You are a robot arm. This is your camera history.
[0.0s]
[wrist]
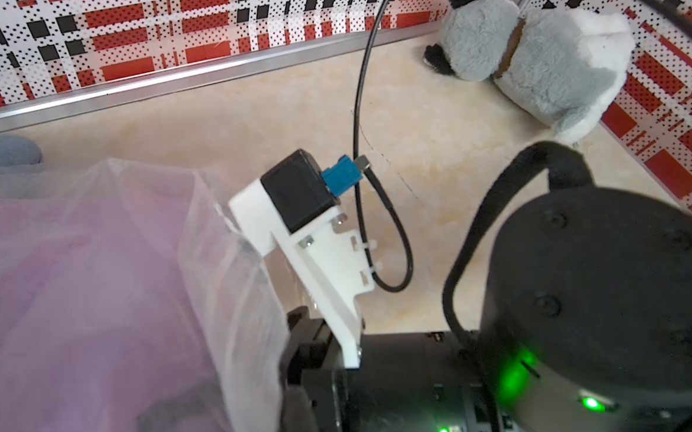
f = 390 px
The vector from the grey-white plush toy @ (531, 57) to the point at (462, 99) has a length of 9.4 cm.
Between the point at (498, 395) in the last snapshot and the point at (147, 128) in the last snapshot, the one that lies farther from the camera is the point at (147, 128) in the last snapshot.
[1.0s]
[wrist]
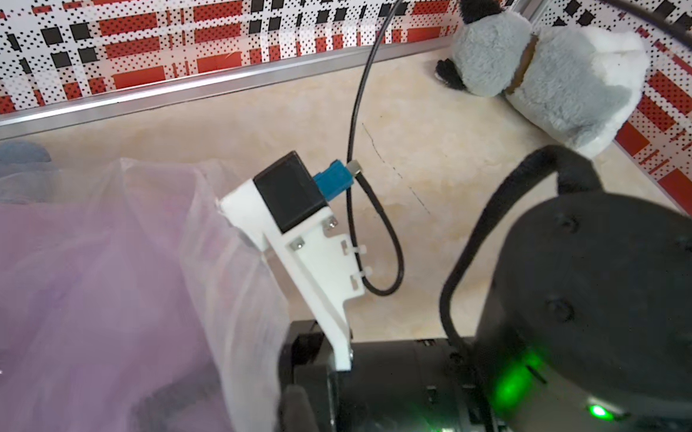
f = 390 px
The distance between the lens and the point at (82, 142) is 40.7 cm.
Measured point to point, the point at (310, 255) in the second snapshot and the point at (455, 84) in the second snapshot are 50.7 cm apart.
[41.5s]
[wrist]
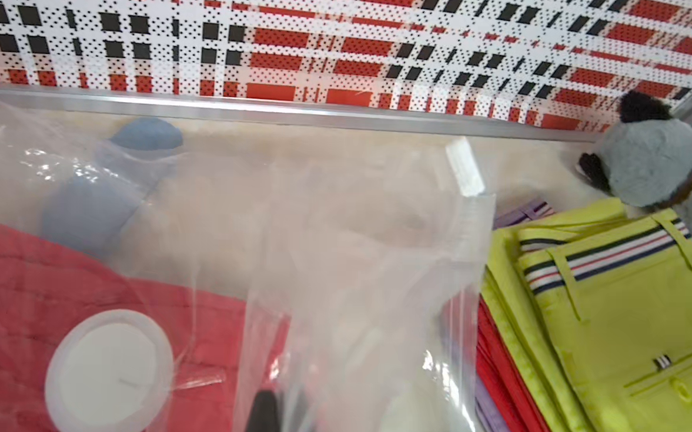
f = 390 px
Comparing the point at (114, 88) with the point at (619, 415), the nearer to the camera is the point at (619, 415).
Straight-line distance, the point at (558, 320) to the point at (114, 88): 50.5 cm.
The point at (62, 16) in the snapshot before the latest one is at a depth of 37.6 cm.
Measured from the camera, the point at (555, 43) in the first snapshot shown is 54.5 cm away.
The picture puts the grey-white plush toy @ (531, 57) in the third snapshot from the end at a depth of 55.8 cm.
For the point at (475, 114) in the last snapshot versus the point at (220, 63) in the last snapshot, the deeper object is the point at (475, 114) in the last snapshot.
